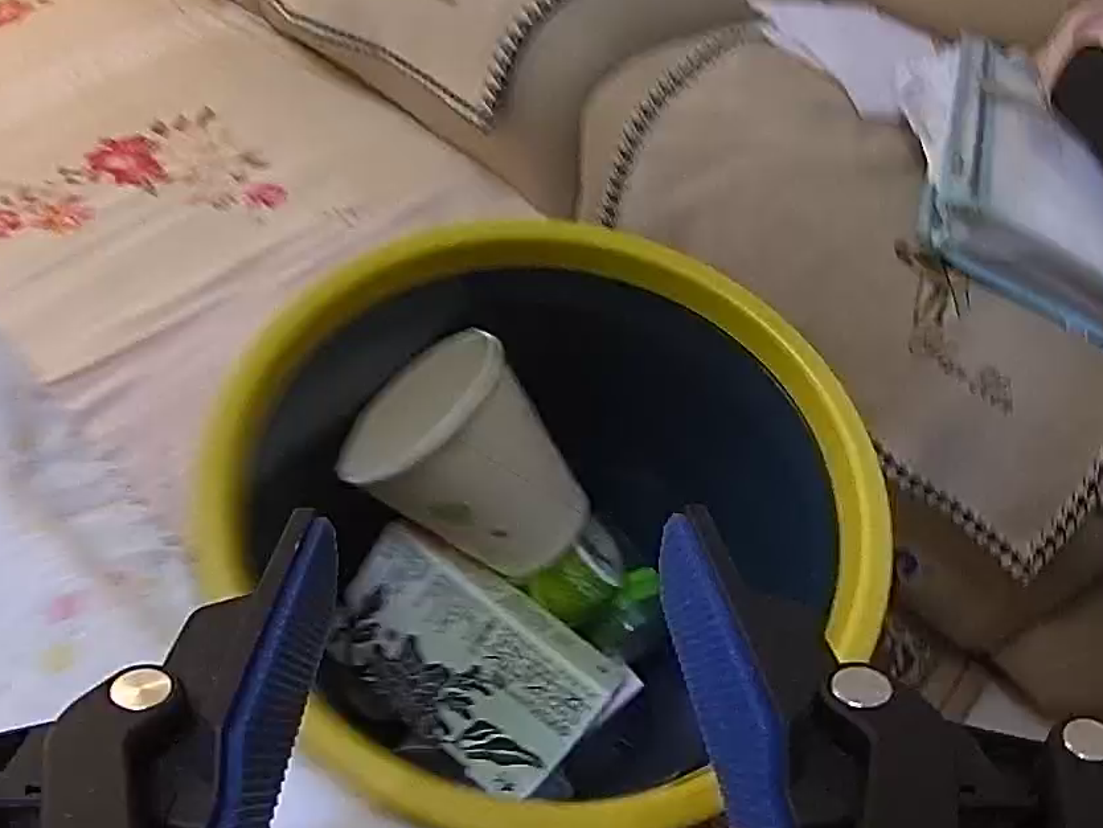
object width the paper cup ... 6.6 centimetres
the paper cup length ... 10.2 centimetres
